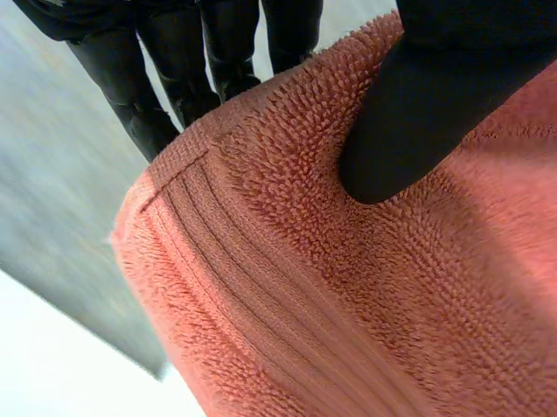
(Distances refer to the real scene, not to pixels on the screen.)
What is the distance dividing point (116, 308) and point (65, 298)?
76mm

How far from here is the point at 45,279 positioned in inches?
20.79

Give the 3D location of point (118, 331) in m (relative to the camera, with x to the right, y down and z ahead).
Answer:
(-0.266, 0.205, 0.566)

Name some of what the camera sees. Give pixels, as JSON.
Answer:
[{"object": "towel", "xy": [349, 296]}]

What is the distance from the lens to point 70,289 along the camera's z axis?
0.53 meters

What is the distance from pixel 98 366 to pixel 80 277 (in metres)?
0.14

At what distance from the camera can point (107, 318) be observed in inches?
21.80

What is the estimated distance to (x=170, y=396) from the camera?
57.1 centimetres

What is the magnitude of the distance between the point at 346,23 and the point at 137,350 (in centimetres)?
65.0

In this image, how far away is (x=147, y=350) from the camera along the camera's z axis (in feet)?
1.94

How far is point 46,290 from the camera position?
527mm

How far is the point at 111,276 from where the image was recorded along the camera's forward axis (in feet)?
1.78

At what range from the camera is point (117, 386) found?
517 mm

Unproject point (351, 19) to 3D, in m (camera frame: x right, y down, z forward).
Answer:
(0.117, -0.304, 0.551)
